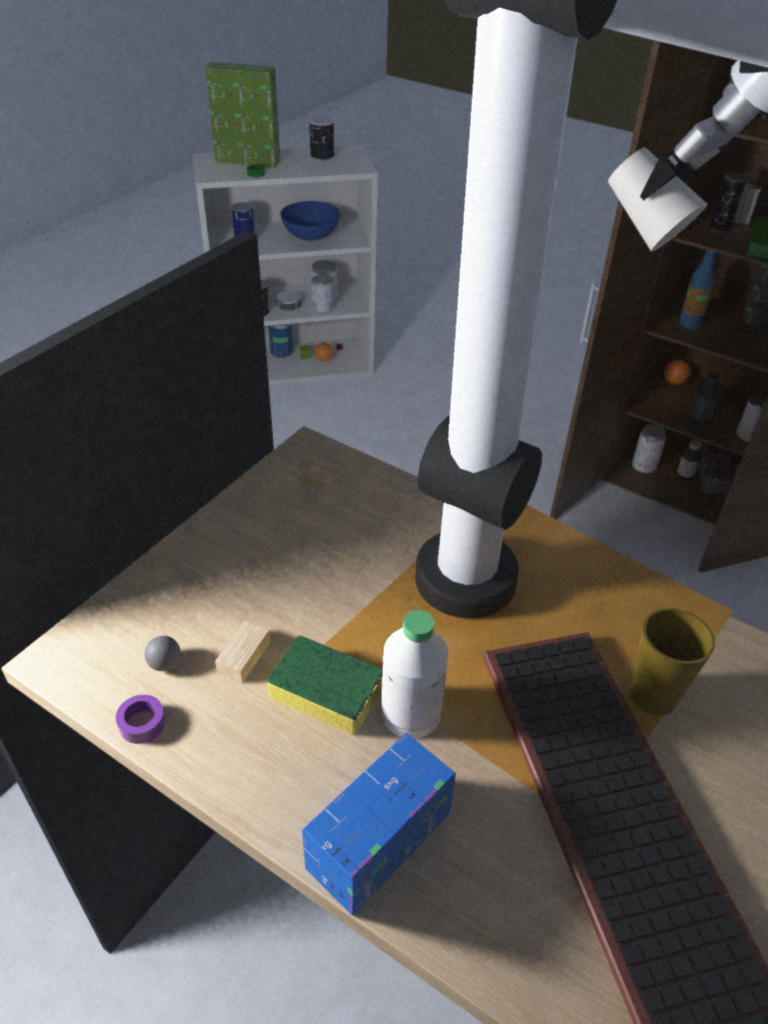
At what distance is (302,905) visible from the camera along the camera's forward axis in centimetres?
169.9

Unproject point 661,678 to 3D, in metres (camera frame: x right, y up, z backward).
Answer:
(0.287, -0.172, -0.882)

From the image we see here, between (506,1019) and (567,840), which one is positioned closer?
(506,1019)

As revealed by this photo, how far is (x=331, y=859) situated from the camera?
73.1 centimetres

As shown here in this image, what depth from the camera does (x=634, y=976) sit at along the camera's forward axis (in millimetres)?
723

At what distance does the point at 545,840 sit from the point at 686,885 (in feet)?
0.429

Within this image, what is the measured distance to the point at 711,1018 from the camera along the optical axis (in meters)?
0.701

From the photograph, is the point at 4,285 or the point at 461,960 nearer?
the point at 461,960

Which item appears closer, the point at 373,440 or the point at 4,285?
the point at 373,440

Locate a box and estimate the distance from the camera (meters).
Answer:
(378, 822), 0.752 meters

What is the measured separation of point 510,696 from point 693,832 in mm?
221

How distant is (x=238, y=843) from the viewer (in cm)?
83.4

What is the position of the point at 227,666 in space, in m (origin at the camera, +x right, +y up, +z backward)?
(-0.172, -0.170, -0.941)

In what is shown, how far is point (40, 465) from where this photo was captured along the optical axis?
0.985 metres

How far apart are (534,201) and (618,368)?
5.626ft

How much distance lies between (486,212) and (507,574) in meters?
0.467

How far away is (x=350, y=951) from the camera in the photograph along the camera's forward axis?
1.638 m

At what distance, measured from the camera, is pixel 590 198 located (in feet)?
13.998
